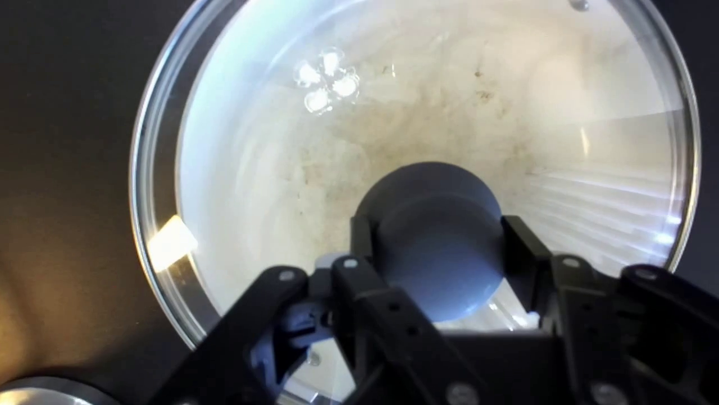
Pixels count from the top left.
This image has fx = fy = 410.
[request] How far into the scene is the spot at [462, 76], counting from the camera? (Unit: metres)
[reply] About 0.269 m from the camera.
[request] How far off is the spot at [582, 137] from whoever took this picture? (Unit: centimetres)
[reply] 26.4 cm.
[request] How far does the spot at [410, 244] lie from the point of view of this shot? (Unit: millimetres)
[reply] 153 mm from the camera.
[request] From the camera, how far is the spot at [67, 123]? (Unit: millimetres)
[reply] Around 292 mm.
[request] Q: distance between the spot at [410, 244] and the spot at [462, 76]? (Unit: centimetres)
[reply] My estimate is 15.9 cm.
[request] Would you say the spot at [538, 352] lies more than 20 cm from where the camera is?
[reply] no
